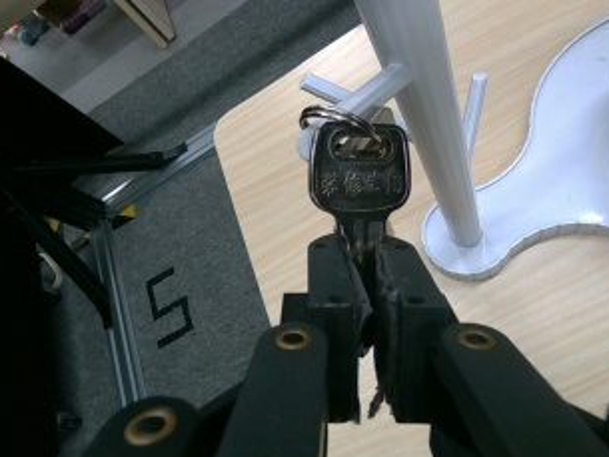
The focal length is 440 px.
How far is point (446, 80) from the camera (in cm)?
13.7
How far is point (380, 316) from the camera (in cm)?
9.2
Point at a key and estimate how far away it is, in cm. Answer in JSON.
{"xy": [360, 176], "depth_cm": 11.4}
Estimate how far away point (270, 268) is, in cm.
34.8
